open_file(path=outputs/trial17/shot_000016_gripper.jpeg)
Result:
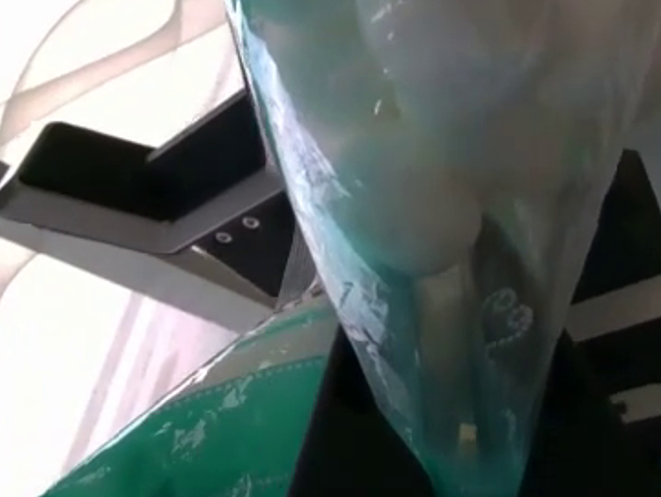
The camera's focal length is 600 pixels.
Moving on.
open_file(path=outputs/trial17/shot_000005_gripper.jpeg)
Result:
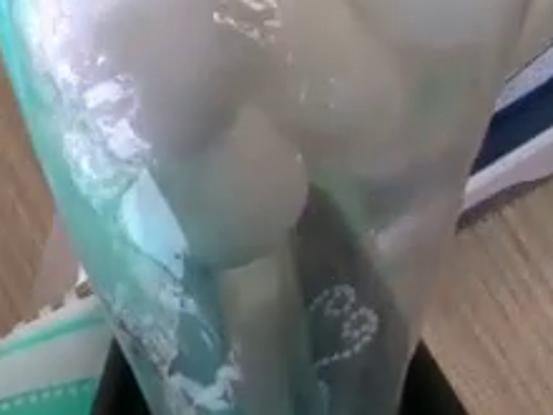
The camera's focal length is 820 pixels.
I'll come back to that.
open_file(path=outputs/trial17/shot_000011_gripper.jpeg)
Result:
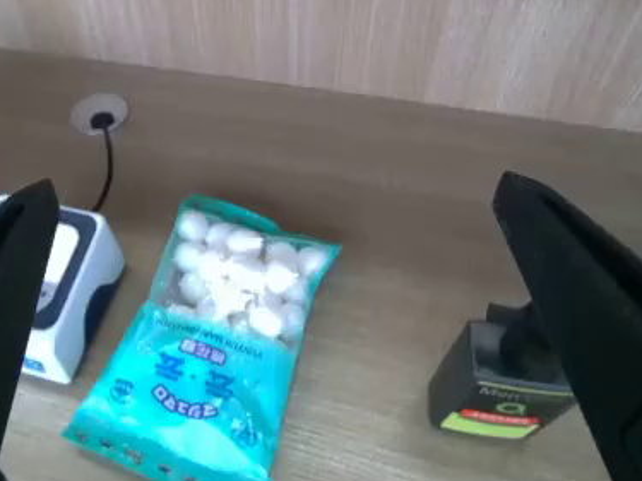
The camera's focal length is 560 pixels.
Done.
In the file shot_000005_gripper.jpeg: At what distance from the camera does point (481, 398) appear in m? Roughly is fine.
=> It's 0.27 meters away.
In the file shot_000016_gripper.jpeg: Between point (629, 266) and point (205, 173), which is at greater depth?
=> Point (629, 266) is the more distant one.
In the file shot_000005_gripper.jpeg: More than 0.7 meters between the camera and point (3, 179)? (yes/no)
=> no
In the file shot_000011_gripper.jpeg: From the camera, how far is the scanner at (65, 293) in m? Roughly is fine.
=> Its depth is about 0.35 meters.
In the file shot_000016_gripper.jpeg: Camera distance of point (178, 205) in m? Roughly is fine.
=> Looks like 0.28 meters.
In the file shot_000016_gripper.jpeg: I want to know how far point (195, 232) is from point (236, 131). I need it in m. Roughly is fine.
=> They're about 0.05 meters apart.
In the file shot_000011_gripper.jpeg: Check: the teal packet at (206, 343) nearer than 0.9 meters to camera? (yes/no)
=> yes
